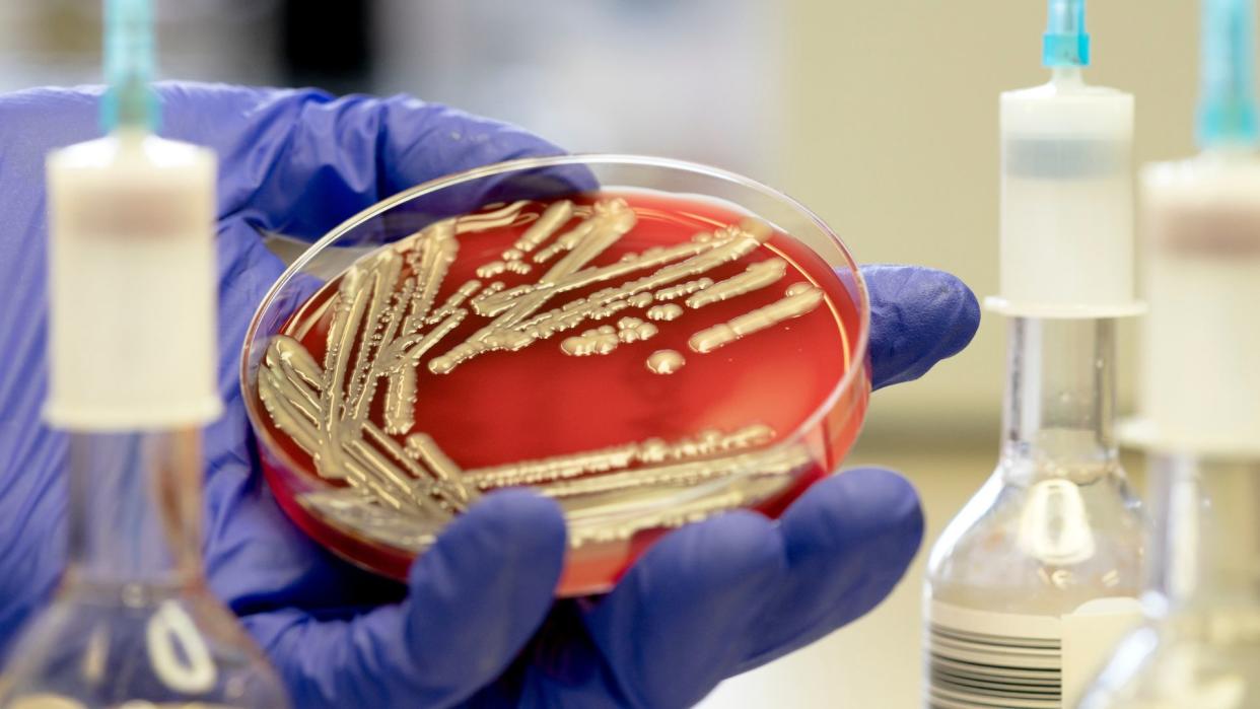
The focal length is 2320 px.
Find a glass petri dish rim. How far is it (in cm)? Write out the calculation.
Pixel: (572, 159)
Edges: (280, 275), (859, 270)
Size in pixels = √((859 − 280)² + (275 − 270)²) = 579 px
Actual size ≈ 8.5 cm
Distance = focal length × actual size / size in pixels = 2320 × 8.5 / 579 = 34.1 cm
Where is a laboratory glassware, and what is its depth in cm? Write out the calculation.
Pixel: (560, 356)
Edges: (248, 397), (867, 322)
Size in pixels = √((867 − 248)² + (397 − 322)²) = 624 px
Actual size ≈ 9.0 cm
Distance = focal length × actual size / size in pixels = 2320 × 9.0 / 624 = 33.5 cm
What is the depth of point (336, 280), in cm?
35.3
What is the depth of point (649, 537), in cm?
28.2
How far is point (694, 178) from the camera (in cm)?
35.6
